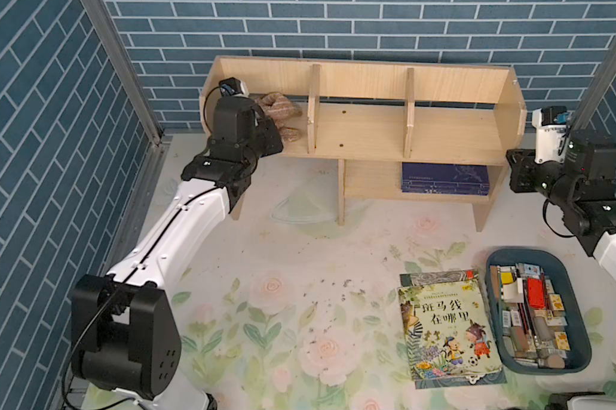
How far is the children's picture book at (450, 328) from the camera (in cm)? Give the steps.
Endpoints: (408, 335), (492, 322)
Real size: about 16.8 cm
Size in pixels = sqrt((492 - 408)^2 + (335 - 322)^2) = 85 px
Focal length: about 440 px
Depth = focal length * real size / size in pixels = 440 * 16.8 / 85 = 87.0 cm
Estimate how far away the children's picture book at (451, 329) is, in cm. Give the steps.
Endpoints: (442, 270), (460, 388)
Real size: about 23.1 cm
Size in pixels = sqrt((460 - 442)^2 + (388 - 270)^2) = 119 px
Depth = focal length * real size / size in pixels = 440 * 23.1 / 119 = 85.4 cm
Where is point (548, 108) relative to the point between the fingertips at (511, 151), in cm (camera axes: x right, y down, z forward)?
1.7, -6.3, -11.8
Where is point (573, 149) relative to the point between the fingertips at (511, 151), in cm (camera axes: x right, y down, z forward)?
1.5, 0.6, -20.0
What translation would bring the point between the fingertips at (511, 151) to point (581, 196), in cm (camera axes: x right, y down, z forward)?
1.9, 7.2, -21.0
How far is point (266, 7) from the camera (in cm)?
98.3
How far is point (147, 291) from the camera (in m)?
0.460
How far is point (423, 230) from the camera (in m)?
1.035
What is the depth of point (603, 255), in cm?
55.6
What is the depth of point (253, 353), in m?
0.852
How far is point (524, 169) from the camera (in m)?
0.720
